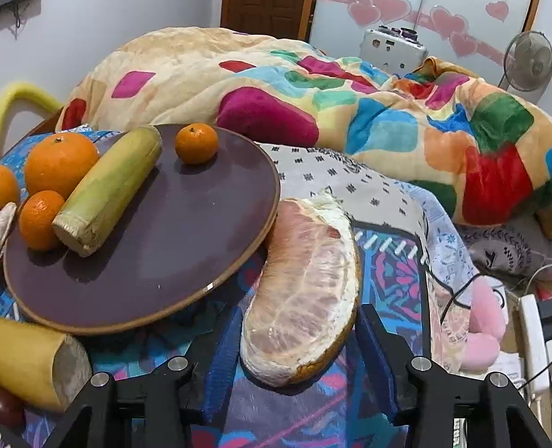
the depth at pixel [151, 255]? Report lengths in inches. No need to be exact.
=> roughly 5 in
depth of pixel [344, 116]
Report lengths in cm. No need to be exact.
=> roughly 40 cm
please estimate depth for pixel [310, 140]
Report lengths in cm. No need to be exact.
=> roughly 37 cm
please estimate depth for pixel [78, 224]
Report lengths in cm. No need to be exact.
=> roughly 11 cm
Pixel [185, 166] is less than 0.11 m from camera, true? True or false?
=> false
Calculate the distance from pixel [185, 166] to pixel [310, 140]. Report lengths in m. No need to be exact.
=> roughly 0.22 m
